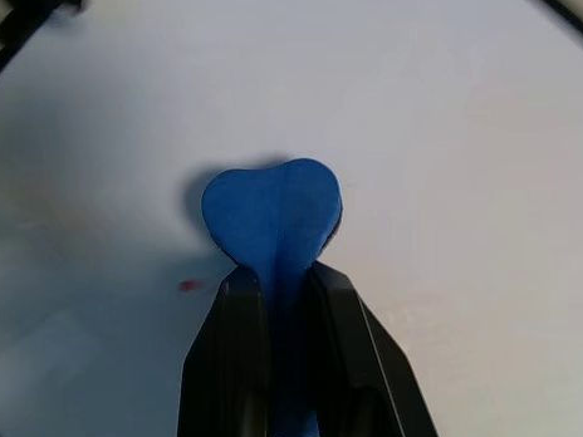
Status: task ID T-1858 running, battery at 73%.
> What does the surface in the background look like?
A plain, whitish, blurry surface
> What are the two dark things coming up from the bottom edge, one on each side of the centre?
They are the black fingers of a gripper.
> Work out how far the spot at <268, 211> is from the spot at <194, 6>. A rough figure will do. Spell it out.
nine centimetres
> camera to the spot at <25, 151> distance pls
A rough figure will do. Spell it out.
eighteen centimetres
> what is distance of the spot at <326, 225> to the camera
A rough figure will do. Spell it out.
fourteen centimetres
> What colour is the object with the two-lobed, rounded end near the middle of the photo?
Blue
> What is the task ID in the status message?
T-1858
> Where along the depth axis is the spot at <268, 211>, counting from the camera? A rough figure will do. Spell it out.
fourteen centimetres
